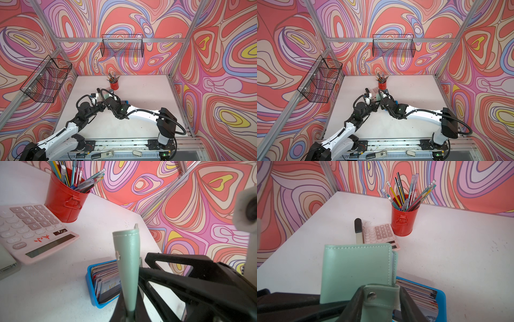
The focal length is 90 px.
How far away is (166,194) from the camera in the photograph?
0.78 metres

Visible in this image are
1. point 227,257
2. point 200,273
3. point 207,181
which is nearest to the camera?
point 200,273

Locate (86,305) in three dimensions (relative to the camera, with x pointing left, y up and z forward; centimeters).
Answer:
(10.3, -14.6, 21.3)

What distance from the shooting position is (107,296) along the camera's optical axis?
0.24 m

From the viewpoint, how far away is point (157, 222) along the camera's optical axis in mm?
828

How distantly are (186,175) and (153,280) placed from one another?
888mm

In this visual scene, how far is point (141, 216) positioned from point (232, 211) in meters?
0.61

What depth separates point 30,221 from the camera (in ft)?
0.67

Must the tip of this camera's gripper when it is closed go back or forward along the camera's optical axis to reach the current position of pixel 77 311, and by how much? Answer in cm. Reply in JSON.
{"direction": "forward", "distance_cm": 10.4}

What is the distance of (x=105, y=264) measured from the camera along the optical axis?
261mm

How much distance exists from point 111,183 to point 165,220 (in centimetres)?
51.0

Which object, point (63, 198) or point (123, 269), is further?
point (63, 198)

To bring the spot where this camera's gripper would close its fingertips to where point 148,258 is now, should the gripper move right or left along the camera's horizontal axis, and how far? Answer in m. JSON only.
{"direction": "right", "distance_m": 0.030}

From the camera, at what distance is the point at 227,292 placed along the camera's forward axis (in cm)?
6.3

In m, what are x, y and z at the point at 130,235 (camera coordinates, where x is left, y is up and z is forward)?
(-0.001, 0.003, 0.057)

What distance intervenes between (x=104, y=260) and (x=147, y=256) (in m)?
0.22

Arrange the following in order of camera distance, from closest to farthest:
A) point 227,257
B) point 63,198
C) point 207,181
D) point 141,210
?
point 63,198 < point 227,257 < point 207,181 < point 141,210

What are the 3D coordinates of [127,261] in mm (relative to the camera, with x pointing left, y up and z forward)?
(1, -13, 59)

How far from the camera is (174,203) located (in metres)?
0.74

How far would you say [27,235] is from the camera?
188 mm

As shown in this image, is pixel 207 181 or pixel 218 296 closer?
pixel 218 296

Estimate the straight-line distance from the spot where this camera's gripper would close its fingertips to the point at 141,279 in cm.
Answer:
1.8

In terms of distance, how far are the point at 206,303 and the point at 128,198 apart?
0.71 metres

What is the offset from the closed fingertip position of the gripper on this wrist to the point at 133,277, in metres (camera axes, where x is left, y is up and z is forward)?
(-0.004, 0.027, -0.032)

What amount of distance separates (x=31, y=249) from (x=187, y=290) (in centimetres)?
26.6

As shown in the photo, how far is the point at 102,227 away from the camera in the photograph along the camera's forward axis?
15.84 inches

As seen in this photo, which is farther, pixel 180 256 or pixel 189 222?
pixel 189 222
